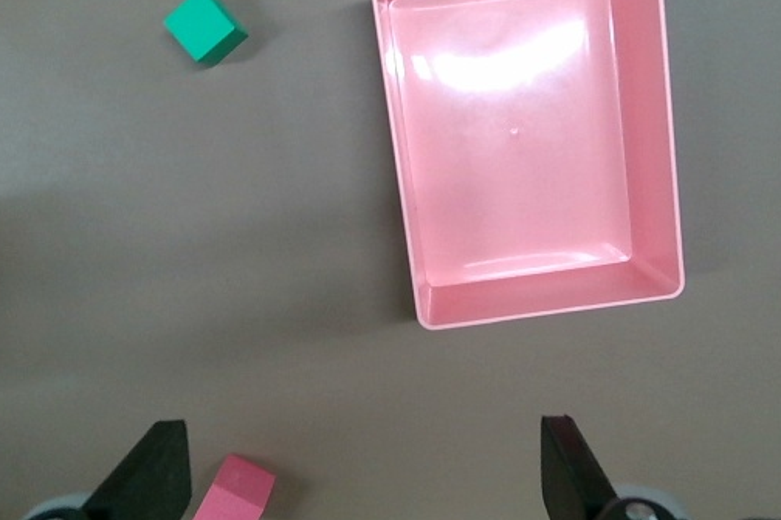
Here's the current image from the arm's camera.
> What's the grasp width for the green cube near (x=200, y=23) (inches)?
2.3 inches
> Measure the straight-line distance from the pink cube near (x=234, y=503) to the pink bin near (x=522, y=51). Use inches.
21.7 inches
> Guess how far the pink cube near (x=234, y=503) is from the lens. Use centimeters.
61.9 centimeters
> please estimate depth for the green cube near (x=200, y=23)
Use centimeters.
55.3 centimeters
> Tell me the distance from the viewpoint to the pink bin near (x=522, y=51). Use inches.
23.7 inches
